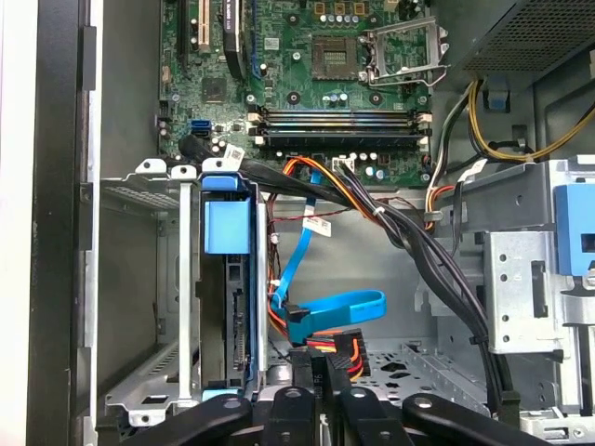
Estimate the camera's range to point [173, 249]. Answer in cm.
33.5
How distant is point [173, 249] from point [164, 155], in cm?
8.5
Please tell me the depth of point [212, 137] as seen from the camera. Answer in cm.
32.6
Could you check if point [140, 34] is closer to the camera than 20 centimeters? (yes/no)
No.
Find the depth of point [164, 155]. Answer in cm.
31.0
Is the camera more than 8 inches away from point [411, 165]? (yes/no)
Yes.
